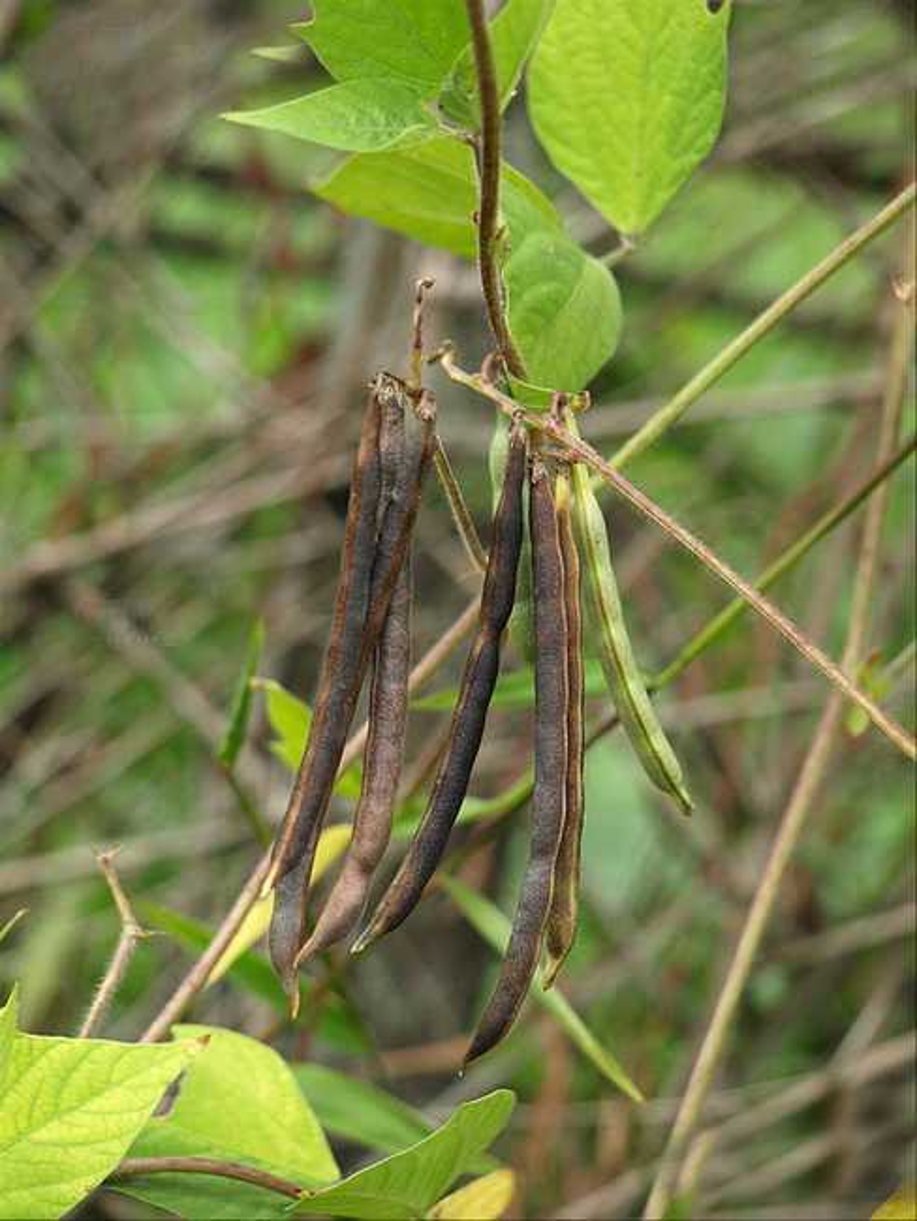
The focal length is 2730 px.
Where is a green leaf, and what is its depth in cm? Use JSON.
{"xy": [433, 194], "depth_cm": 44.2}
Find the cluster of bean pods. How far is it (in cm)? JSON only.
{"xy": [389, 662], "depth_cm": 39.3}
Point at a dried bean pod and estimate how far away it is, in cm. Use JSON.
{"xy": [348, 662], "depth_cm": 39.0}
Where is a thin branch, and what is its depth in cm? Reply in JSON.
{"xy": [121, 949], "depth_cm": 43.3}
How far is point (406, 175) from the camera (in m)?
0.438
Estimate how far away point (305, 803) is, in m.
0.389
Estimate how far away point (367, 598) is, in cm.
38.9
